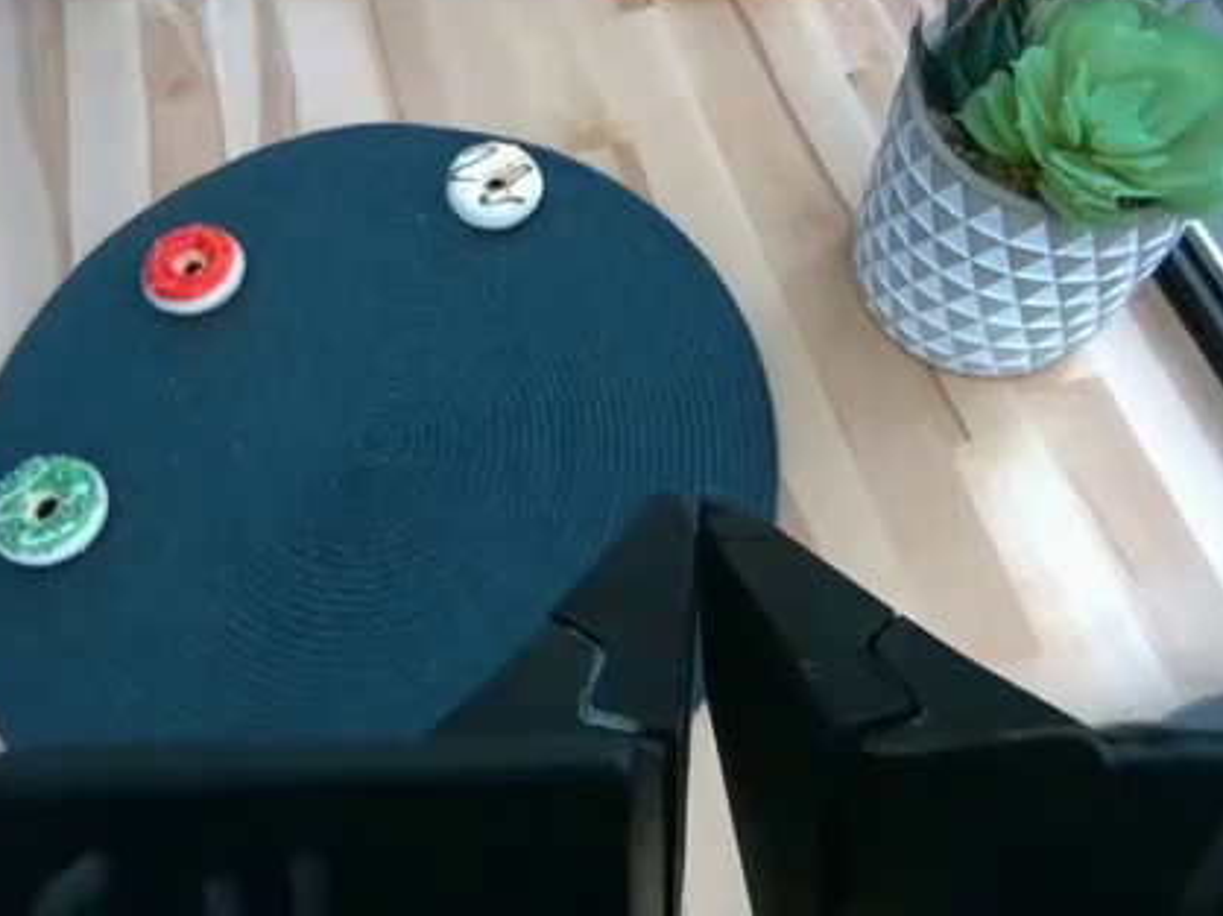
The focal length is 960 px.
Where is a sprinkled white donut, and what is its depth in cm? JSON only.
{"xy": [495, 182], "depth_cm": 49.2}
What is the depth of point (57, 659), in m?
0.402
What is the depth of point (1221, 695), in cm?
37.6
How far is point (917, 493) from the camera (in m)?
0.432
